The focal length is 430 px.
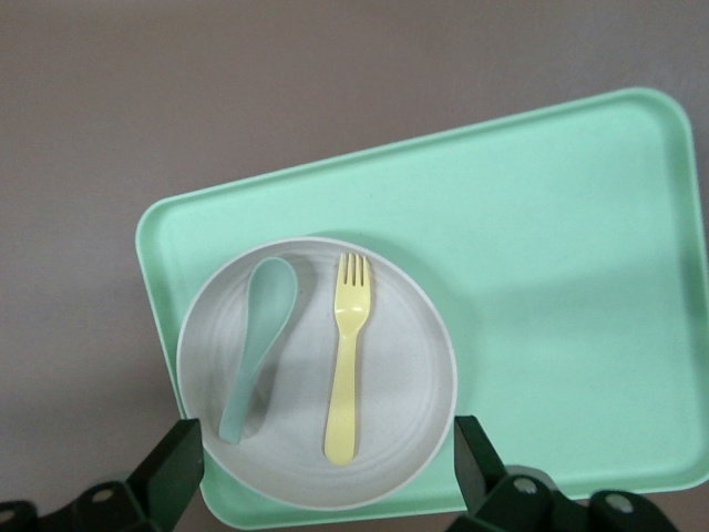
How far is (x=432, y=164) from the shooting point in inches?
11.41

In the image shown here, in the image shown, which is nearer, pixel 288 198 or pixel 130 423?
pixel 288 198

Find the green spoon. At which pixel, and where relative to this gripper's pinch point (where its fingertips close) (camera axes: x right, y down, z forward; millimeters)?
(253, 344), offset (-63, -5, 141)

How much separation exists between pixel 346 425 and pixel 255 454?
0.076 m

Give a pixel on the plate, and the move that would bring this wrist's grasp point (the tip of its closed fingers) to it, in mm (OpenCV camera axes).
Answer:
[410,377], offset (49, 19, 146)

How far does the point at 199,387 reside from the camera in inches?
12.37

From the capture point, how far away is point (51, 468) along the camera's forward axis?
37.0 cm

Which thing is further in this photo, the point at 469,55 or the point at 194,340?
the point at 194,340

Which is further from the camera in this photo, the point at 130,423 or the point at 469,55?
the point at 130,423

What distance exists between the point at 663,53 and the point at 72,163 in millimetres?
419

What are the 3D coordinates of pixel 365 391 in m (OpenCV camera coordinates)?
(0.006, 0.091, 0.315)

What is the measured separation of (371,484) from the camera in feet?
1.026

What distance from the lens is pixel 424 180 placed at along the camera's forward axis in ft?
0.957

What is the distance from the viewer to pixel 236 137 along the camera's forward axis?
309 millimetres

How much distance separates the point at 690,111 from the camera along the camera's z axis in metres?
0.266

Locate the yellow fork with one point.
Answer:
(345, 361)

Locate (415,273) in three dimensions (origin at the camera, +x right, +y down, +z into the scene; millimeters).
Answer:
(41, 4, 301)

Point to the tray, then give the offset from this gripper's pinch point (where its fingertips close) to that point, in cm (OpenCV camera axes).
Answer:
(577, 244), offset (15.7, -7.5, 11.9)

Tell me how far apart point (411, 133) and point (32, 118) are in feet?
0.958

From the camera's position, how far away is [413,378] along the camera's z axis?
30.9 centimetres

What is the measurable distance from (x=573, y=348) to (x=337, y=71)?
0.819ft
